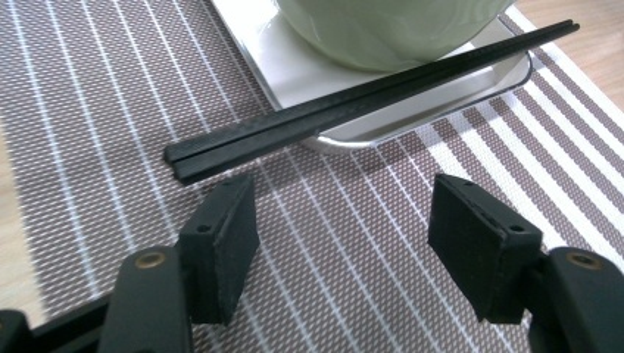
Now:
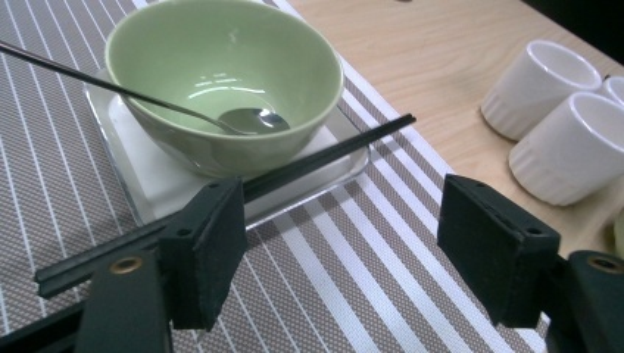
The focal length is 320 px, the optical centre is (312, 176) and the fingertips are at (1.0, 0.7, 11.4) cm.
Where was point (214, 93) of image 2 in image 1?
out of view
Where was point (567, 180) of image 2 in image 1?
out of view
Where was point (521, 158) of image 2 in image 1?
out of view
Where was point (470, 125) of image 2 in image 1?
[618, 50]
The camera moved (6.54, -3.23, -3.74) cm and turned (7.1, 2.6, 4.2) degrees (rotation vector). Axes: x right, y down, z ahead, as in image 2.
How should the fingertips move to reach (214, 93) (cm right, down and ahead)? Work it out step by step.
In image 1: out of view, so can't triangulate
Depth: about 22.4 cm
Right of the camera = (x - centre x) * depth / focal length = (214 - 312) * 22.4 / 320 = -6.9 cm
Down from the camera = (y - centre y) * depth / focal length = (93 - 176) * 22.4 / 320 = -5.8 cm
Offset = (right, down, depth) - fingertips = (-6.9, -5.8, 22.4) - (1.0, 0.7, 11.4) = (-7.9, -6.5, 11.0) cm
Between the fingers? no
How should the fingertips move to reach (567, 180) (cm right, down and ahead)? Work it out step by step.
In image 1: out of view, so can't triangulate
Depth: about 23.1 cm
Right of the camera: about 18.6 cm
Down from the camera: about 0.3 cm
Offset = (right, down, depth) - fingertips = (18.6, 0.3, 23.1) - (1.0, 0.7, 11.4) = (17.6, -0.4, 11.7) cm
Between the fingers? no
